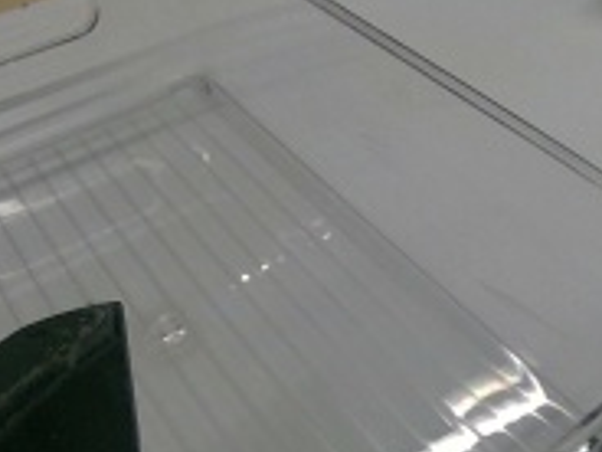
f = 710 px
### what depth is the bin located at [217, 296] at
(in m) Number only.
0.246

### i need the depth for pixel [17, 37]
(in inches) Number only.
15.5

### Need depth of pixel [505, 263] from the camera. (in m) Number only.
0.240

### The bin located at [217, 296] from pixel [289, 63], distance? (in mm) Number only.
94

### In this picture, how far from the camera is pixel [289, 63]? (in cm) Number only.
27.8

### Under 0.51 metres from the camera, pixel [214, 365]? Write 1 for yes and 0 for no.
1

